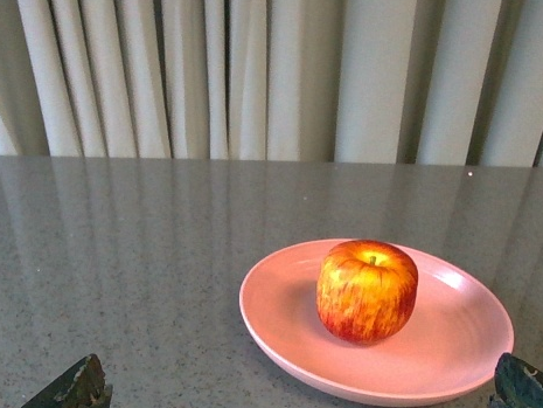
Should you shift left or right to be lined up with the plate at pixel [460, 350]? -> Right
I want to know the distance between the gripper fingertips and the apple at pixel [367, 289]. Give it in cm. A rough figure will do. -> 21 centimeters
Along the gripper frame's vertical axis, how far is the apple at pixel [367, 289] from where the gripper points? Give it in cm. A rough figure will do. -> Down: 9 centimeters
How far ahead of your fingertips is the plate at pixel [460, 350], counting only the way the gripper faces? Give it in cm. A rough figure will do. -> 18 centimeters
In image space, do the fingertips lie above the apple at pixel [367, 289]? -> No
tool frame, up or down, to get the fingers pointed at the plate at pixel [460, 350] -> Down
